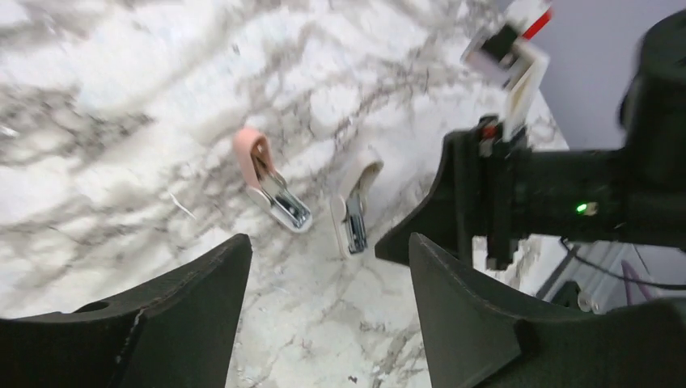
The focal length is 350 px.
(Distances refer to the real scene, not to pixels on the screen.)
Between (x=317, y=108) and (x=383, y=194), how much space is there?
4.50 inches

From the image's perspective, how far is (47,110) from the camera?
9.98 inches

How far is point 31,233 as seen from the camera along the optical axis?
235mm

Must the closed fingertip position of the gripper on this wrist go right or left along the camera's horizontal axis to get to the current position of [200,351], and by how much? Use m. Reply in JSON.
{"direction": "left", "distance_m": 0.033}

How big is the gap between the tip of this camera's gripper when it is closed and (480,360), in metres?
0.085

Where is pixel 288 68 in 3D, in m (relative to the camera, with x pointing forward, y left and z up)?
(0.358, 0.059, 0.133)

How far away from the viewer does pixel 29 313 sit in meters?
0.226

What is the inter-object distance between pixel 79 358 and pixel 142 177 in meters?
0.255

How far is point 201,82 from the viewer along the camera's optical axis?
1.024ft

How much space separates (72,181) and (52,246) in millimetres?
47

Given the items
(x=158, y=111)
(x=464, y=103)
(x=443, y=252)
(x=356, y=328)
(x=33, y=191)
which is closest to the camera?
(x=443, y=252)

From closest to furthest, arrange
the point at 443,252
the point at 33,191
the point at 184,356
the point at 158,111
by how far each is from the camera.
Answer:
the point at 184,356, the point at 443,252, the point at 33,191, the point at 158,111

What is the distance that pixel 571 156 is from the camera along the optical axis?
8.26 inches

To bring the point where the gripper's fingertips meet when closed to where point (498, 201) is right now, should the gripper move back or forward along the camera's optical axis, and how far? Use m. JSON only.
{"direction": "forward", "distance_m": 0.064}

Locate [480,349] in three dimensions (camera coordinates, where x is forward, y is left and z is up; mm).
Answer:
(74, -28, -32)

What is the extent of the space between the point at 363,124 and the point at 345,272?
16.3cm

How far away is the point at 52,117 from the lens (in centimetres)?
25.4

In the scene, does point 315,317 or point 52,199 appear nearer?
point 52,199

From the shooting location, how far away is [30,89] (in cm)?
25.1

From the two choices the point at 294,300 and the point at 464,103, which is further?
the point at 464,103

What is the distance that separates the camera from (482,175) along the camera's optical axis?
0.216 meters

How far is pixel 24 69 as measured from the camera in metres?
0.252

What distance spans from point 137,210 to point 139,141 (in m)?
0.057

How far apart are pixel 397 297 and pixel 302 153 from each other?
0.581 feet

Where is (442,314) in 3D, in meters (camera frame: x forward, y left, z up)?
(0.100, -0.028, -0.033)

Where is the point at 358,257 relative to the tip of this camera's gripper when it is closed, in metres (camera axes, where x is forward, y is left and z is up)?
(0.200, -0.020, -0.040)
